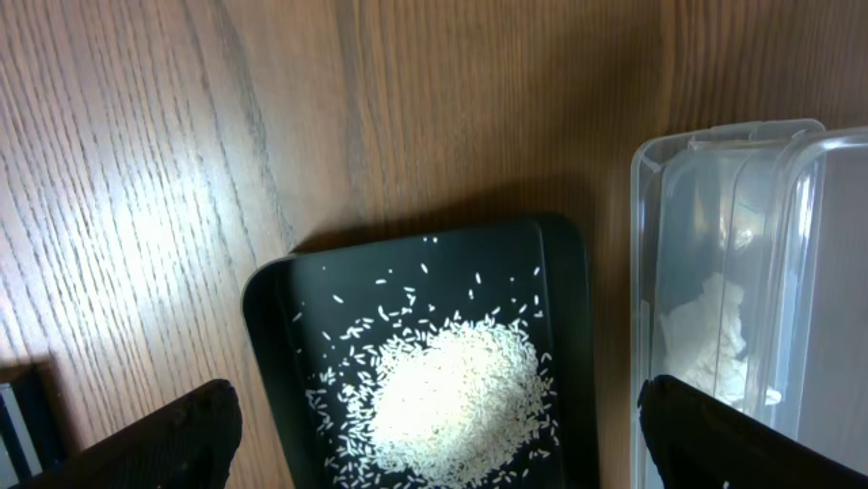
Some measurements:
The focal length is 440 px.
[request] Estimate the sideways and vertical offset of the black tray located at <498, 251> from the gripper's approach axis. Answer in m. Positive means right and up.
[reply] (0.039, -0.055)
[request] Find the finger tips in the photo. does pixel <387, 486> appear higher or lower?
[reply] lower
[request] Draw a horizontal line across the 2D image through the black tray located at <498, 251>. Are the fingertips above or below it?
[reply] below
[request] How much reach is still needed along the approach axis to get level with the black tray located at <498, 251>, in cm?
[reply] 17.9
